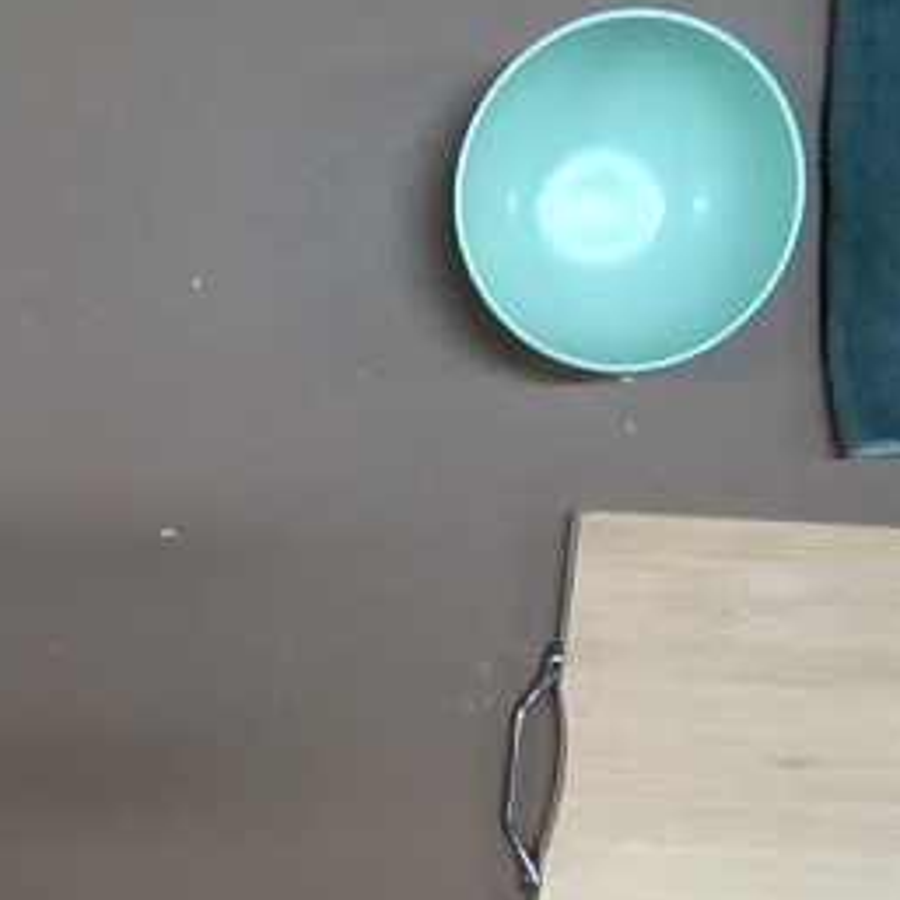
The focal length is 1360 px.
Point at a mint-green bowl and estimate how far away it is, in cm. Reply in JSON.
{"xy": [628, 190], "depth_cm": 55.5}
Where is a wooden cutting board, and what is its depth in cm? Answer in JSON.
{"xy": [873, 772], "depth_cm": 60.4}
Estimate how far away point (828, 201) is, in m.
0.566
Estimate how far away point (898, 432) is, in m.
0.577
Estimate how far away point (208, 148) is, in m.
0.564
